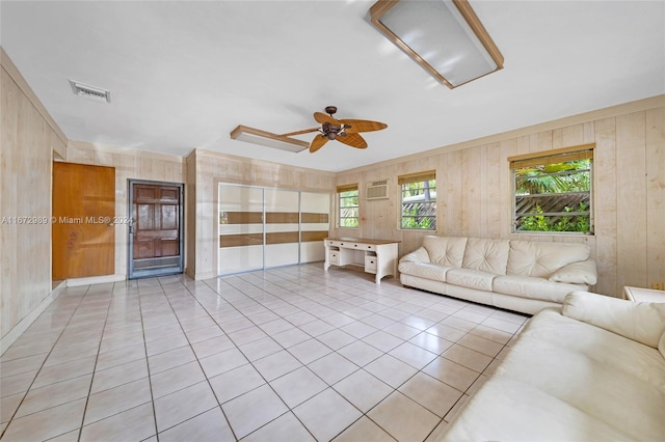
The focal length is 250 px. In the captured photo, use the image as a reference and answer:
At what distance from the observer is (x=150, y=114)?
3.20m

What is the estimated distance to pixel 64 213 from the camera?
4184 millimetres

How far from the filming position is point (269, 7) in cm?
161

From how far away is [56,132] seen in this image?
11.8ft

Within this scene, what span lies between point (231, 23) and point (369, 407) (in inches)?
107

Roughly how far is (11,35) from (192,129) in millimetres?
1877

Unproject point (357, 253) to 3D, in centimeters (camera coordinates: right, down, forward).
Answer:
(60, 77, 594)

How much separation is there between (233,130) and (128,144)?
222 centimetres

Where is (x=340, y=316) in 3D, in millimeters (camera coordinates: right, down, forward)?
(93, 1145, 2988)

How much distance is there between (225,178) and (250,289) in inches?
91.9

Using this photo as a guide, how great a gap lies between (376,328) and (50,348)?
9.96 ft

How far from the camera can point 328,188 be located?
6.84 meters

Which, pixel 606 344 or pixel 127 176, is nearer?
pixel 606 344

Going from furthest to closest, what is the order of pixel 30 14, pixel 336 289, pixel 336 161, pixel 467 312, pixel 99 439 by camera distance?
pixel 336 161 > pixel 336 289 > pixel 467 312 > pixel 30 14 > pixel 99 439

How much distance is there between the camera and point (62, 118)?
3.32 meters

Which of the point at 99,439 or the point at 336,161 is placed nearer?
the point at 99,439

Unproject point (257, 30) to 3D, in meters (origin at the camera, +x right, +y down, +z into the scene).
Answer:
(-0.54, -1.37, 1.80)

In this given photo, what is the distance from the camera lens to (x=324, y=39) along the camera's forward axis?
1.88 metres

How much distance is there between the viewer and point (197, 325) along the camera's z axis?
2.77 meters

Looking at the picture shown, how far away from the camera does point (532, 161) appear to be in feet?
11.9

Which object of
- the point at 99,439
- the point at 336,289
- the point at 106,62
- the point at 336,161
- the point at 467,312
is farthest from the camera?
the point at 336,161

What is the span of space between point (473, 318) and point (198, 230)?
4.68 m

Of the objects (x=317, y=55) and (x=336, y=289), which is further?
(x=336, y=289)
